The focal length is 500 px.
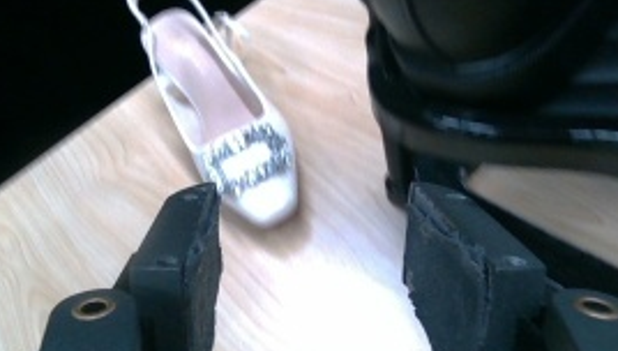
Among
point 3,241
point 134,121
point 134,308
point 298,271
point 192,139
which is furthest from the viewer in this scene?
point 134,121

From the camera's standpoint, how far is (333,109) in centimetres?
40.5

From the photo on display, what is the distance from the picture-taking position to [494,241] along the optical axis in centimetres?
7.9

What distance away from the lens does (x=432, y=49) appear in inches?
7.94

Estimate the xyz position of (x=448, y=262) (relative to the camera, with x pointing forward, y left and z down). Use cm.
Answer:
(8.7, -2.4, 1.5)

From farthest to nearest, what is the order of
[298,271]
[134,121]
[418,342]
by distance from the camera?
[134,121] > [298,271] > [418,342]

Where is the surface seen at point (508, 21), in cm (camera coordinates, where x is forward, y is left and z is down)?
(18.6, -7.1, -5.4)

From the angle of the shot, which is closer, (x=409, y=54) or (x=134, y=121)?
(x=409, y=54)

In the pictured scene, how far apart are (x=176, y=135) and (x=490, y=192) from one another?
0.26 meters

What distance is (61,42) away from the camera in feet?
2.63

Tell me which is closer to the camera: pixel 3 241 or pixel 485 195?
pixel 485 195

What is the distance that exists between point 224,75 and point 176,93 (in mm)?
42

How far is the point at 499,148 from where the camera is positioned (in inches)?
8.32

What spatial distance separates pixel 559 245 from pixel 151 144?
0.33 m

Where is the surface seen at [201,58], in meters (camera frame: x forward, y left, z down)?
(0.408, 0.088, -0.095)

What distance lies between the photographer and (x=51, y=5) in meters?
0.76

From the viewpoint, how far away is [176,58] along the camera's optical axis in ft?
1.33

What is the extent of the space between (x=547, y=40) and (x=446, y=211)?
13.0 centimetres

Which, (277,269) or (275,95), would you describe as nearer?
(277,269)

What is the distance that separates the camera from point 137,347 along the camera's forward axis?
0.06 metres

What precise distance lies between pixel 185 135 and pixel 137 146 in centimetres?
9.8

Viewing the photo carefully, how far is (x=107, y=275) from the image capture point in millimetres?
351

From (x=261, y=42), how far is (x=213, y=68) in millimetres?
106
